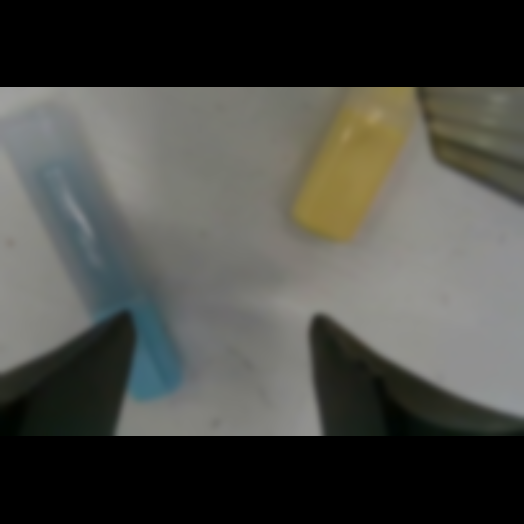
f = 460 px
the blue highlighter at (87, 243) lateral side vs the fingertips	left
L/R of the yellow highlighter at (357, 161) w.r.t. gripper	right
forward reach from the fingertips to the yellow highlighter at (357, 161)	0.041 m
